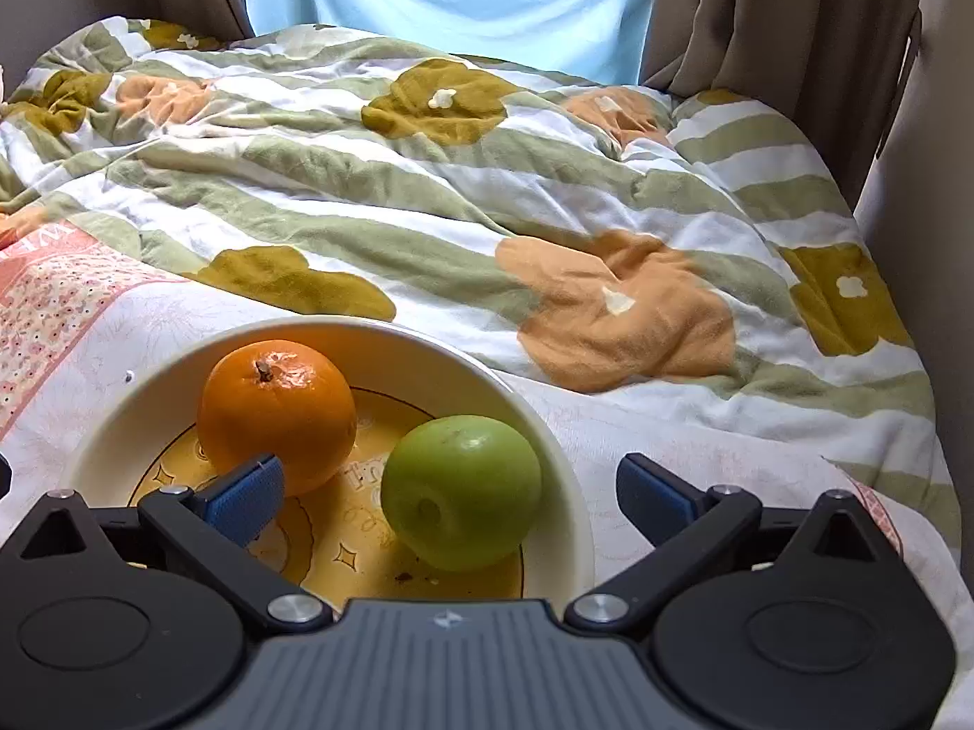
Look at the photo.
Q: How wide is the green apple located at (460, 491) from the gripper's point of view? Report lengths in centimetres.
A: About 5.2 cm.
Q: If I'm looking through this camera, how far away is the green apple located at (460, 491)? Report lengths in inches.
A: About 6.0 in.
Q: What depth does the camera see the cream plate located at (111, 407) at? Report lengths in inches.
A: About 7.2 in.
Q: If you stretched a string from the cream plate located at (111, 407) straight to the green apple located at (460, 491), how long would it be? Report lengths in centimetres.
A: About 14.8 cm.
